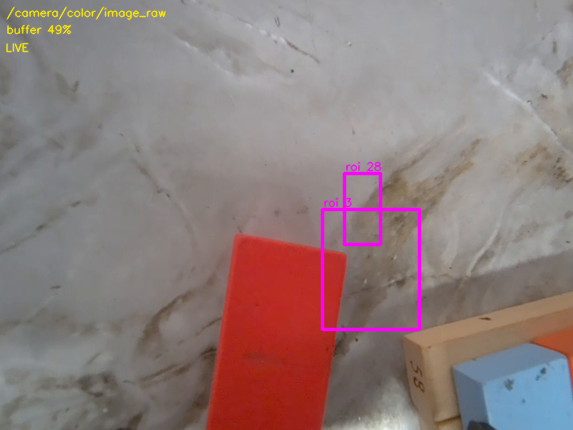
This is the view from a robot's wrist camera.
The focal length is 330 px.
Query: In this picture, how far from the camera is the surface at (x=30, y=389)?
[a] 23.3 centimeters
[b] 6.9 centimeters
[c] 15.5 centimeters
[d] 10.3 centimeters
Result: [d]
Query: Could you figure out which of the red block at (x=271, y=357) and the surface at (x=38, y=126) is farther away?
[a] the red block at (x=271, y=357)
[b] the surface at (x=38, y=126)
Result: [b]
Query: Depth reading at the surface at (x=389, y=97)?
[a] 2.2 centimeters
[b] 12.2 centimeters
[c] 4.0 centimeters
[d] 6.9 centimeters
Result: [b]
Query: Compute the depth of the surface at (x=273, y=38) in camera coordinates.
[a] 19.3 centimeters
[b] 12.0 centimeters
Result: [b]
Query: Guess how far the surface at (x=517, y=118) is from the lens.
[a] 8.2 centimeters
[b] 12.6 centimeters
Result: [b]
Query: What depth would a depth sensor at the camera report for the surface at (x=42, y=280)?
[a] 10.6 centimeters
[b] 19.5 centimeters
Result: [a]
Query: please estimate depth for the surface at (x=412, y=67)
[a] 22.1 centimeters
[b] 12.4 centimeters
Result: [b]
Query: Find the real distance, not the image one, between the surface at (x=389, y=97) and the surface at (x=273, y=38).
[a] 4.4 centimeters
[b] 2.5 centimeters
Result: [a]
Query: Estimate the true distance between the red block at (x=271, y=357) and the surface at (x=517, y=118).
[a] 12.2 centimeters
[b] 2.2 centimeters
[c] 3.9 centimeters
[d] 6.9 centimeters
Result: [a]
